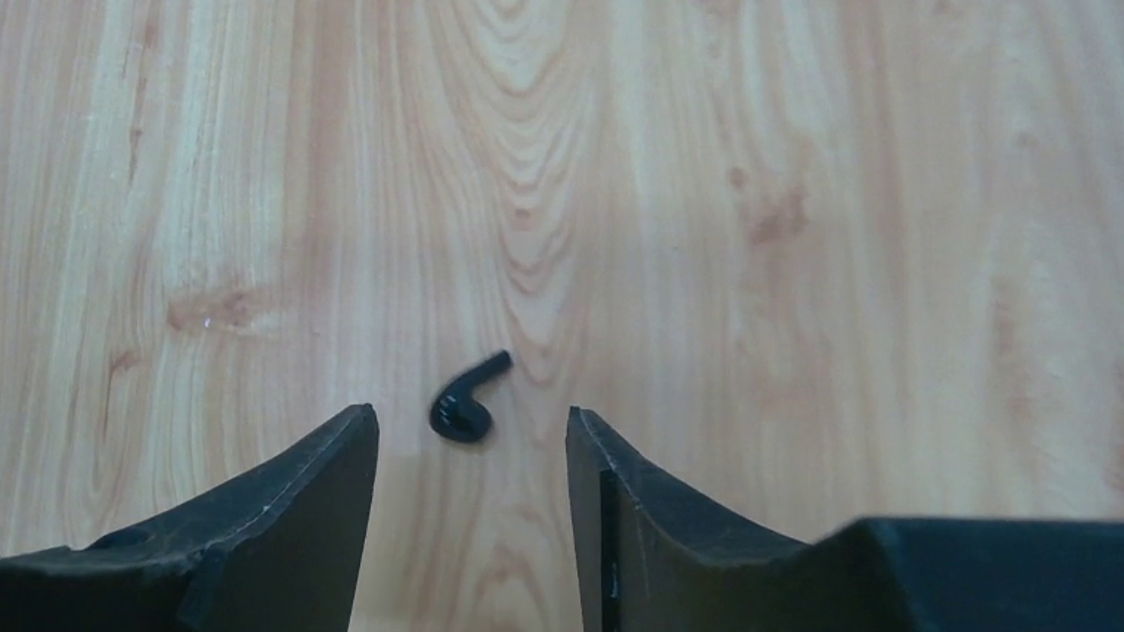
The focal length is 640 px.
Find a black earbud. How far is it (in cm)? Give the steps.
Pixel: (460, 420)
Opposite edges: (453, 440), (479, 364)
Span in the image = sqrt((479 - 453)^2 + (440 - 364)^2) = 80 px
Real span ≈ 2.4 cm
Distance from the camera = focal length * real span / span in the image = 640 * 2.4 / 80 = 19.2 cm
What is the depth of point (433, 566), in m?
0.179
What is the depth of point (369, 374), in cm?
19.2
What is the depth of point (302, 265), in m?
0.198
